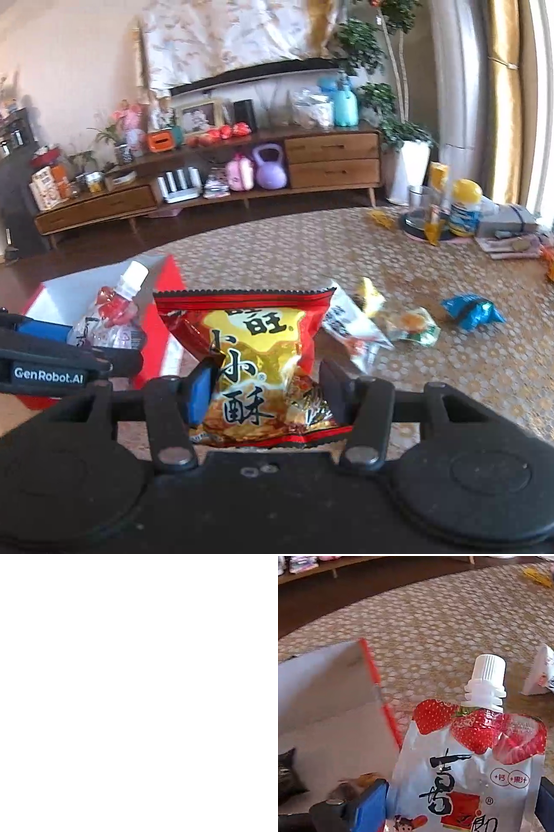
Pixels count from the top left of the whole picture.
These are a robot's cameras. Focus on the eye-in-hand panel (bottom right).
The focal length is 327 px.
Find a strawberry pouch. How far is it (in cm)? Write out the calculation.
Pixel: (468, 764)
Endpoints: (402, 745), (542, 773)
Size in the image = √((542 − 402)² + (773 − 745)²) = 143 px
Actual size ≈ 6.3 cm
Distance = focal length × actual size ÷ size in the image = 327 × 6.3 ÷ 143 = 14.4 cm
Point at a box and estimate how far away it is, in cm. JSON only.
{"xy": [360, 695], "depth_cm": 42.0}
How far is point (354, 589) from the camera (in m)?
1.586
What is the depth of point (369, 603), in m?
0.606
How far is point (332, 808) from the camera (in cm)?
9.7
